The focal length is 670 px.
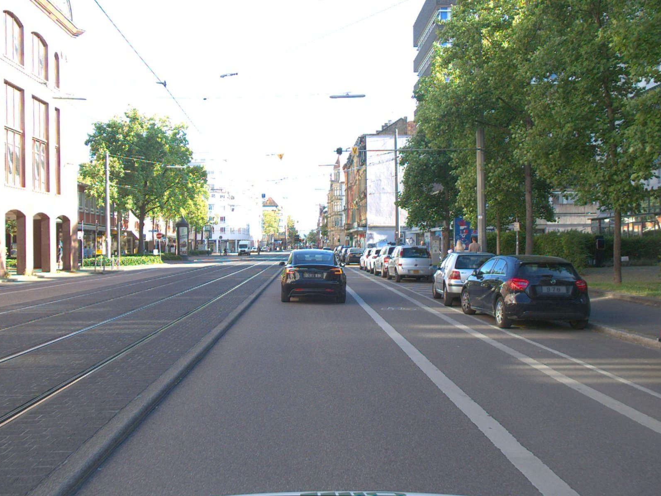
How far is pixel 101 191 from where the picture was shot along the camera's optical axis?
6652 cm

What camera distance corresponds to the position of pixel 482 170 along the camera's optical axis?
3089 centimetres

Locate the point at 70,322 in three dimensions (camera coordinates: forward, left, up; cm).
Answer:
(1390, 546, -149)

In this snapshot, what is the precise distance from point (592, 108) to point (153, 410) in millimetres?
18011

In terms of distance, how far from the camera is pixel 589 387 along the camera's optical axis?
7892 millimetres

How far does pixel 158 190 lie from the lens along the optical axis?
7615 cm

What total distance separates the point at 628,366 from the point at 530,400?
296 centimetres

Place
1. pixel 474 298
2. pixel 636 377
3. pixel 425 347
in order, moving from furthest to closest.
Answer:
pixel 474 298 → pixel 425 347 → pixel 636 377

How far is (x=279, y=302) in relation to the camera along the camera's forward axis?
63.9ft

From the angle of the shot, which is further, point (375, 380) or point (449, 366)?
point (449, 366)

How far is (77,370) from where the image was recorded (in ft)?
27.3

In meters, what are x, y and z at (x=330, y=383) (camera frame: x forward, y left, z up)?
(7.90, 0.00, -1.52)

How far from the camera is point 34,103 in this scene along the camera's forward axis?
40419 millimetres

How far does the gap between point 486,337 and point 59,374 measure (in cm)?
738

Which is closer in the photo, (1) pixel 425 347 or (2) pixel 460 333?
(1) pixel 425 347

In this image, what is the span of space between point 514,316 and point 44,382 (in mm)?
8988

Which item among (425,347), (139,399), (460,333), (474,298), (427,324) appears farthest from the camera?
(474,298)

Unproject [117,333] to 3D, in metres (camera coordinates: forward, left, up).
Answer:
(12.14, 3.89, -1.48)

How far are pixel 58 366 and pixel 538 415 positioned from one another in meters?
6.01

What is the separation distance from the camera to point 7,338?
1144cm

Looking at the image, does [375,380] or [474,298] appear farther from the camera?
[474,298]

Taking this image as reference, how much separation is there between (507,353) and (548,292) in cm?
340

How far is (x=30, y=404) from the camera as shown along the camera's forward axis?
6575 millimetres
